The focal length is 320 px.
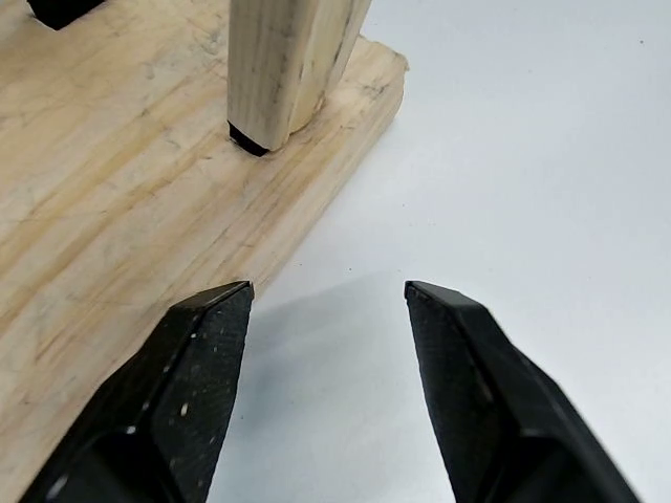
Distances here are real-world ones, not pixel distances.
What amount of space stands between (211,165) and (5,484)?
11.0cm

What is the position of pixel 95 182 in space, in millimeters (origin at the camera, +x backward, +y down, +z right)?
(-112, -31, -83)

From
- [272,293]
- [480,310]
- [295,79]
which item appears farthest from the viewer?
[272,293]

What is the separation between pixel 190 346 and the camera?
6.3 cm

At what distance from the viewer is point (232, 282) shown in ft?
0.322

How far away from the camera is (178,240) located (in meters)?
0.107

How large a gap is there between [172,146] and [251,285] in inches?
2.53

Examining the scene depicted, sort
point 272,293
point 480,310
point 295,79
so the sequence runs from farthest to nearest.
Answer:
point 272,293 > point 295,79 > point 480,310

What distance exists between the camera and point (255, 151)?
0.119 m

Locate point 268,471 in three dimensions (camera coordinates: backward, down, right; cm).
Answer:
(-10.0, 6.2, -1.9)

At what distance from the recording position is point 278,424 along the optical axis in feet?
0.347

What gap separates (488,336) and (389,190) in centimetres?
8.9

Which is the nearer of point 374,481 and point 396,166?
point 374,481

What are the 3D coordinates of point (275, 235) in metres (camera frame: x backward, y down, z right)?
(-0.113, -0.013, -0.020)

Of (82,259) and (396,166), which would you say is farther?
(396,166)

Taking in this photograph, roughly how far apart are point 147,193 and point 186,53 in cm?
7.0

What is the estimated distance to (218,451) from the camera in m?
0.076

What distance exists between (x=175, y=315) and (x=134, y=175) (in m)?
0.072

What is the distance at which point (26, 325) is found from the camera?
0.309 feet

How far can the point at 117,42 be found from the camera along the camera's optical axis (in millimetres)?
137

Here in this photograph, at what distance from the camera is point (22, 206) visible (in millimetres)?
108

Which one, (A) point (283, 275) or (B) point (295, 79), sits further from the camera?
(A) point (283, 275)

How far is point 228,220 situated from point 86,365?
0.195 ft
